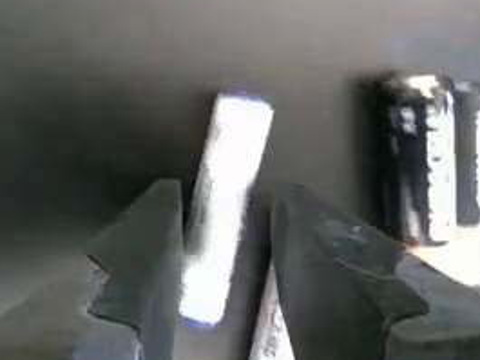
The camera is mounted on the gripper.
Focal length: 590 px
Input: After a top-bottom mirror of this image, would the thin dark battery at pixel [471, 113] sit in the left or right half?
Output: right
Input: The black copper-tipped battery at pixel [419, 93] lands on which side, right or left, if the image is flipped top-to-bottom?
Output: right
